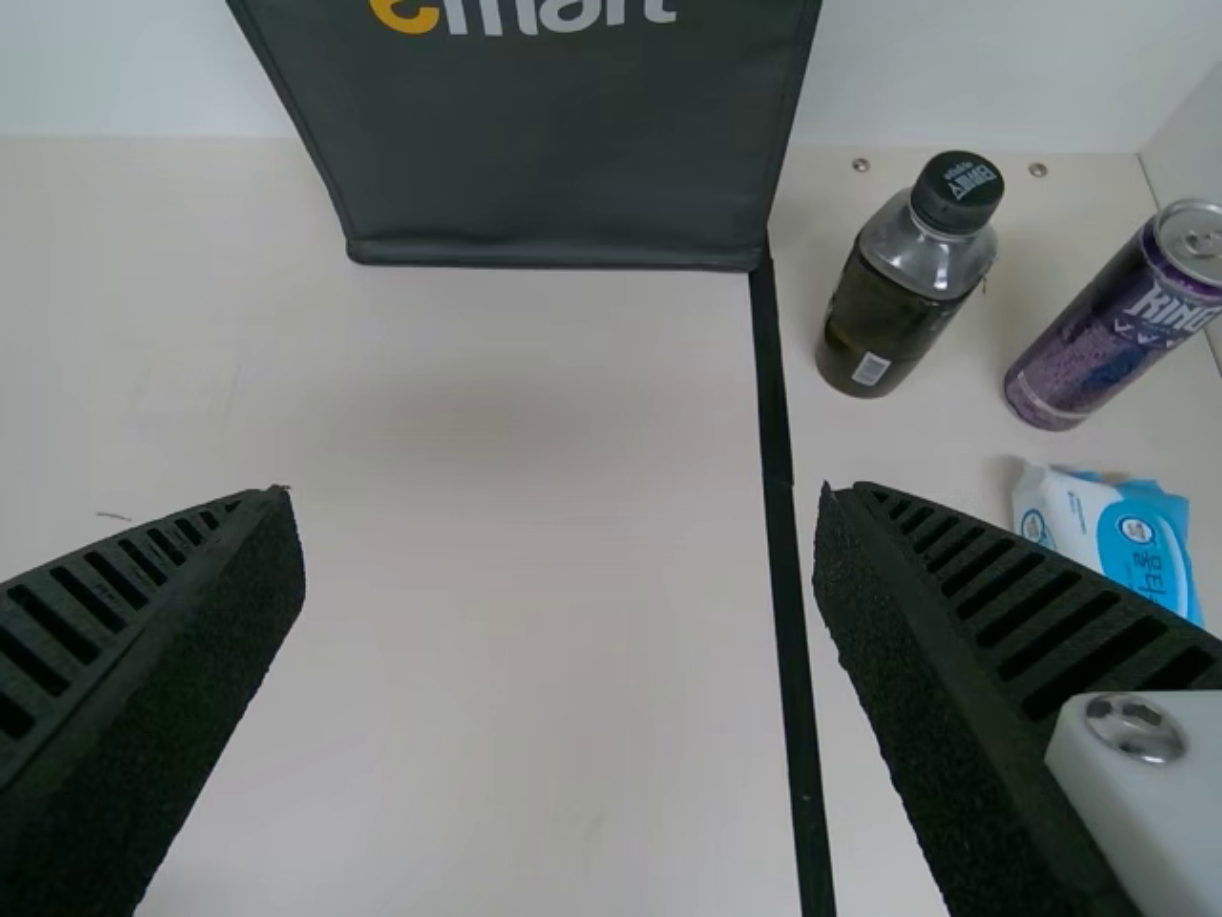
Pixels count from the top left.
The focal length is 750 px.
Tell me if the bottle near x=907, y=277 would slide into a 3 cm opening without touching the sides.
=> no
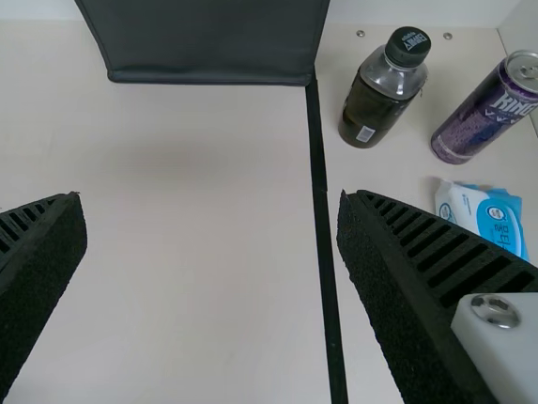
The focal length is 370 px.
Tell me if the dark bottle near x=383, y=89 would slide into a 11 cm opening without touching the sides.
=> yes
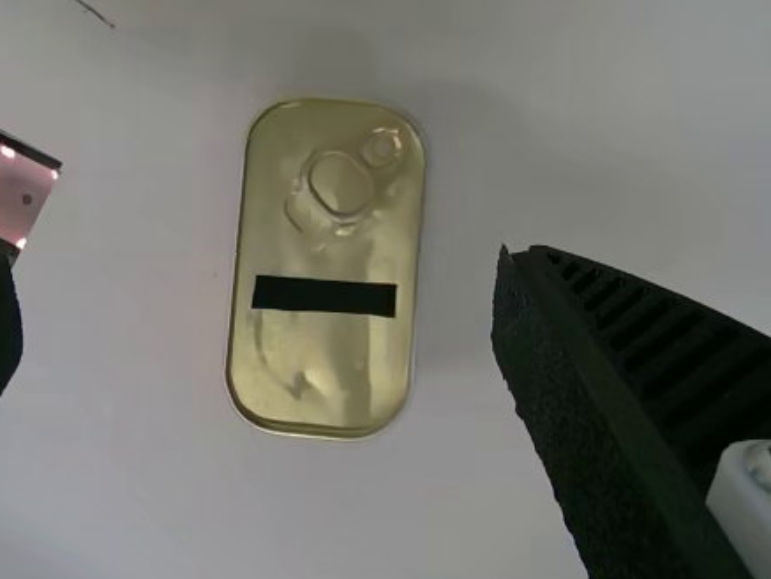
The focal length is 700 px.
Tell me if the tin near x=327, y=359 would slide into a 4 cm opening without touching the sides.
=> no
